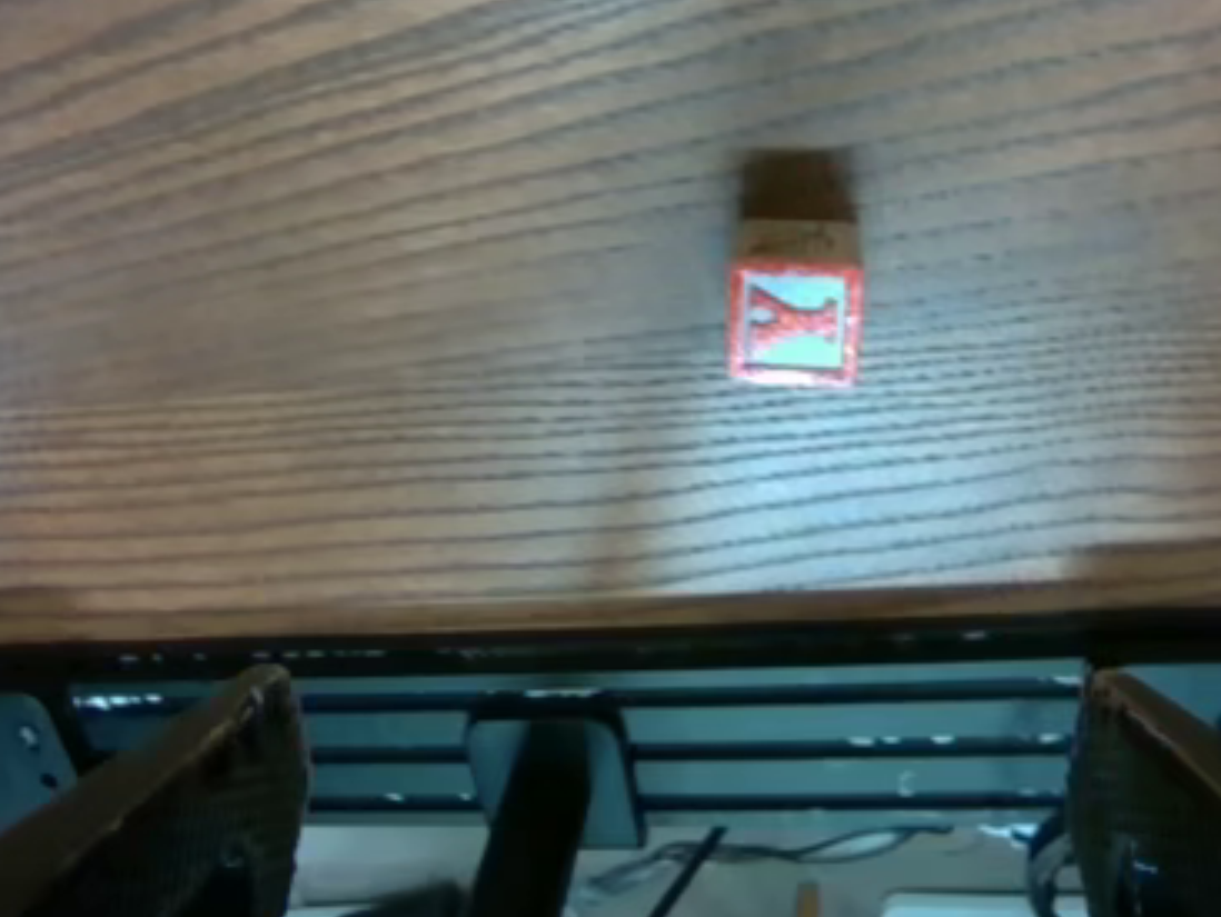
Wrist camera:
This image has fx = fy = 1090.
What would you say the width of the block at (798, 305) is? -> The block at (798, 305) measures 1.1 in across.
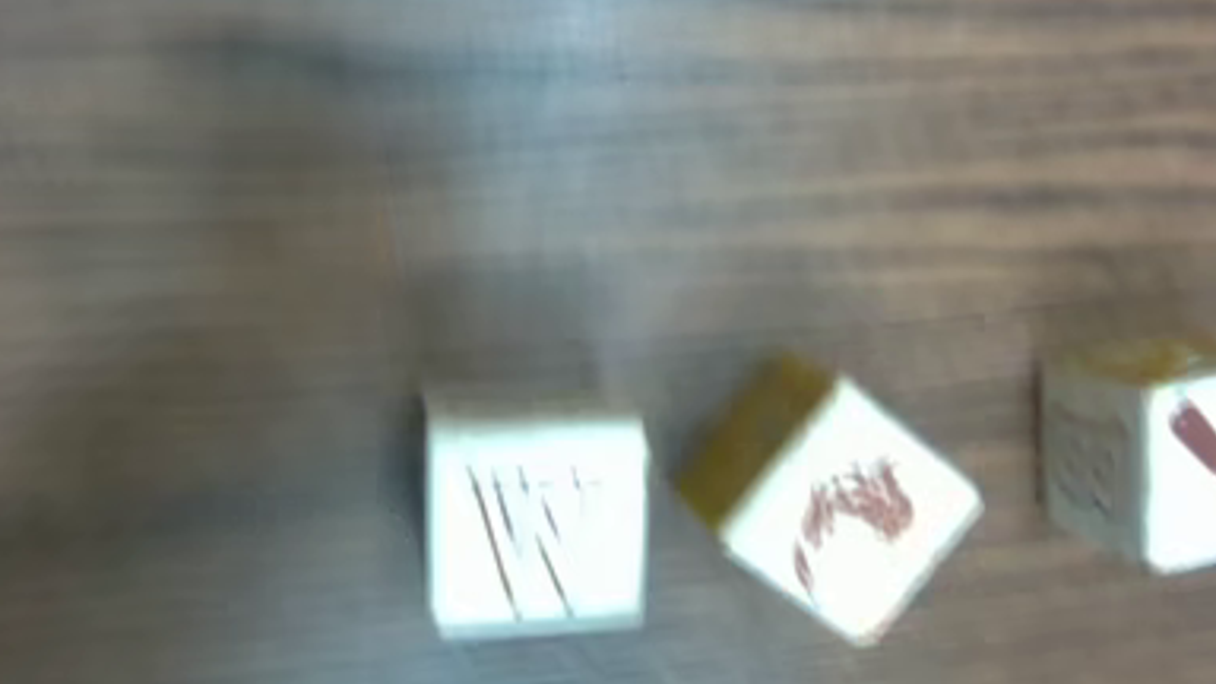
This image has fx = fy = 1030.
What would you say the width of the pale block at (533, 467) is? -> The pale block at (533, 467) measures 1.2 in across.
